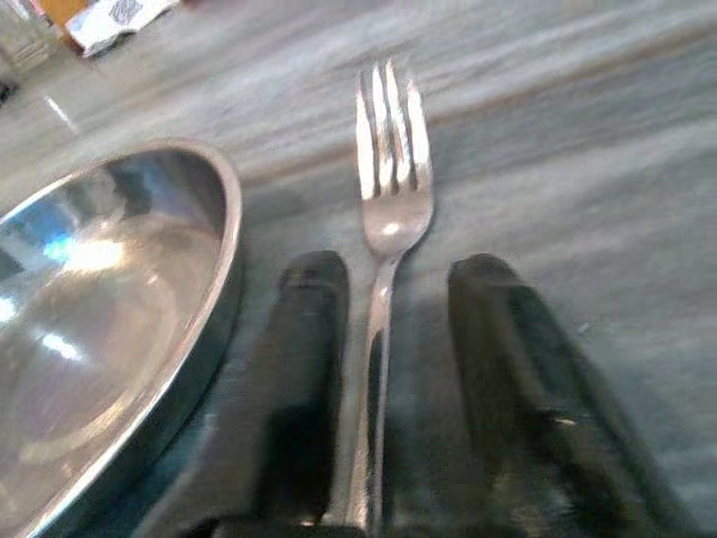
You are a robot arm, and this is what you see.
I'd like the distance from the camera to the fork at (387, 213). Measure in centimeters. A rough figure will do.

Somewhere near 14 cm.

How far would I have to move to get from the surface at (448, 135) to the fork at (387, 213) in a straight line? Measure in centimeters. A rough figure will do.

Close to 4 cm.

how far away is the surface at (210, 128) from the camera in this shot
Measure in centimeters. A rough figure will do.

24 cm.

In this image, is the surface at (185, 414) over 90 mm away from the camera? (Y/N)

Y.

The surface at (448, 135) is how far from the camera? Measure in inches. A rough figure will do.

Approximately 6 in.

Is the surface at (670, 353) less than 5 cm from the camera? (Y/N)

N.

